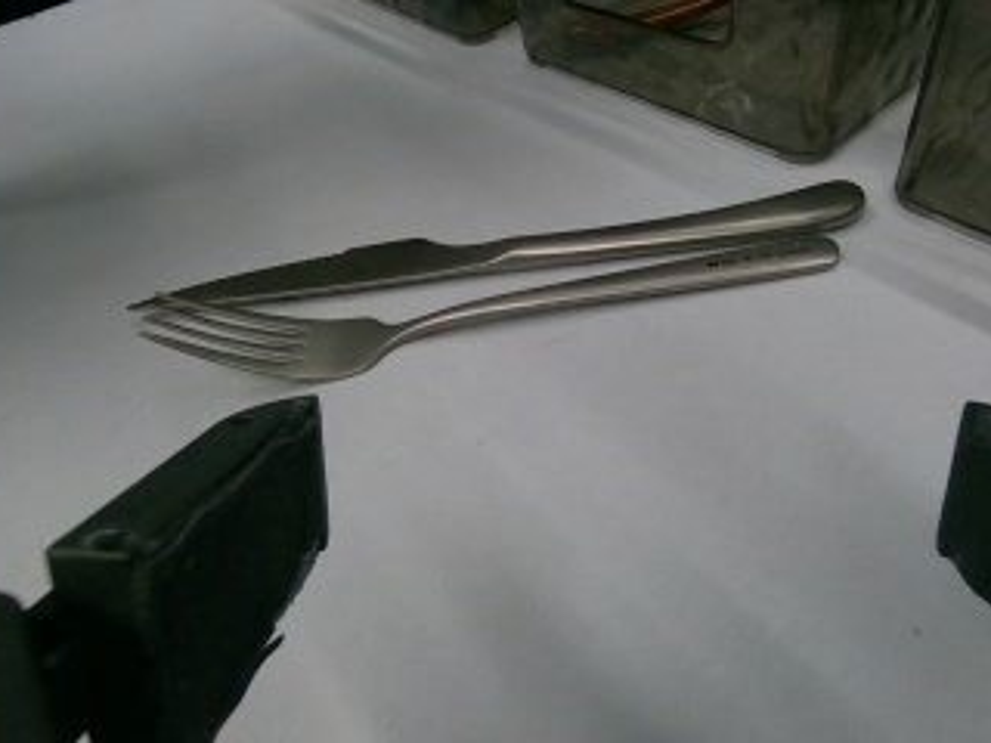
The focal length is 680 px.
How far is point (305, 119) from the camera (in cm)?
29.6
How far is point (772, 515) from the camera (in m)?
0.144
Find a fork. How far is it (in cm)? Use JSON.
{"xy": [255, 342], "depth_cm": 20.4}
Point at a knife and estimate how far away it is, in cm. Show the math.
Position in the image: (822, 208)
Edges: (178, 297), (862, 203)
Size in the image = √((862 − 178)² + (297 − 203)²) = 690 px
Physical size ≈ 21.7 cm
Distance = focal length × physical size ÷ size in the image = 680 × 21.7 ÷ 690 = 21.4 cm
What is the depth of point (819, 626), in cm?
12.8
